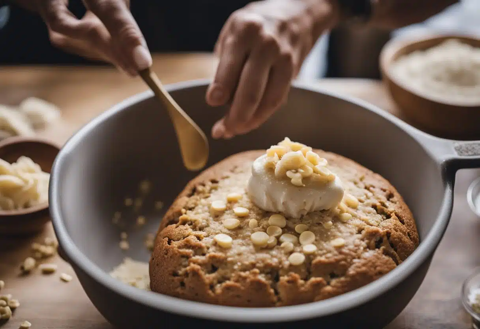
Could you tell me how long the white cream dollop at pixel 291,193 is in the real world in cm?
Answer:
6.9 cm
Determine whether the wooden spoon at pixel 181,126 or the white cream dollop at pixel 291,193 is closer to the camera.
Answer:
the white cream dollop
What's the real length of the bowl rim at pixel 224,309, longest dimension in cm?
Answer:
24.1 cm
